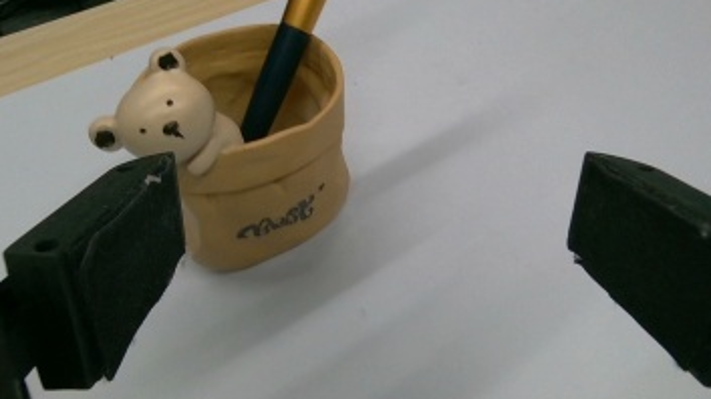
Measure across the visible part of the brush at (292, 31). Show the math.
True size ≈ 1.2 cm
Edges: (278, 26), (308, 38)
Size in pixels = √((308 - 278)² + (38 - 26)²) = 32 px
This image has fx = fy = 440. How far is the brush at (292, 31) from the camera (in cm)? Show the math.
Distance from the camera = focal length · true size / size in pixels = 440 · 1.2 / 32 = 16.5 cm
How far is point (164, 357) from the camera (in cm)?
17.5
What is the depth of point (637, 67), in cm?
26.8
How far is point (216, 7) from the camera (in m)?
0.354
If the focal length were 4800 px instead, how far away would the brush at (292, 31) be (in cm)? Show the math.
Distance from the camera = focal length · true size / size in pixels = 4800 · 1.2 / 32 = 180.0 cm
